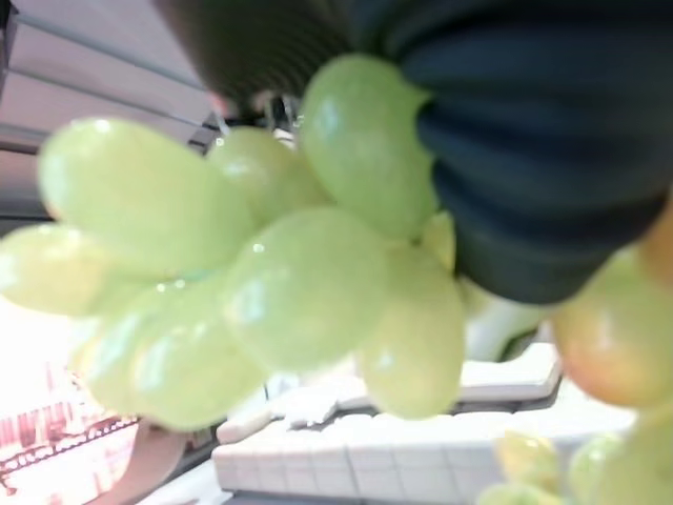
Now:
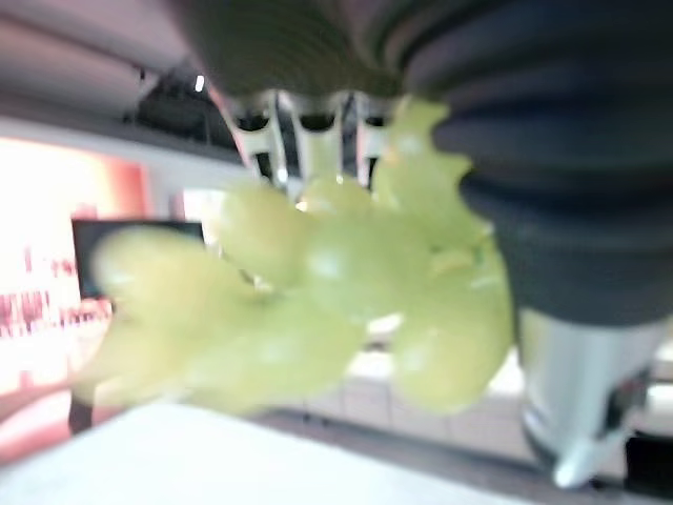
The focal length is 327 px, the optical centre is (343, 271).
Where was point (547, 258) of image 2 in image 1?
on the gripper
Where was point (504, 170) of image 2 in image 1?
on the gripper
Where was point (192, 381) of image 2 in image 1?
moved
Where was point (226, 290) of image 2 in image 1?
moved
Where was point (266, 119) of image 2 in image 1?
on the gripper
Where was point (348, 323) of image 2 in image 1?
moved
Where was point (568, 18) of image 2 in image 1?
on the gripper
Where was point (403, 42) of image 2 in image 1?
on the gripper
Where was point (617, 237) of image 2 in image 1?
on the gripper
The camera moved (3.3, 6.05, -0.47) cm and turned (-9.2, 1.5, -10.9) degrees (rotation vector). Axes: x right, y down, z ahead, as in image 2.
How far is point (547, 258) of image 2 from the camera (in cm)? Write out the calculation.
In image 1: it moves with the camera, so can't triangulate
Depth ~ 4.2 cm
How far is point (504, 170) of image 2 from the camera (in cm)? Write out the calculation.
In image 1: it moves with the camera, so can't triangulate
Depth ~ 4.5 cm
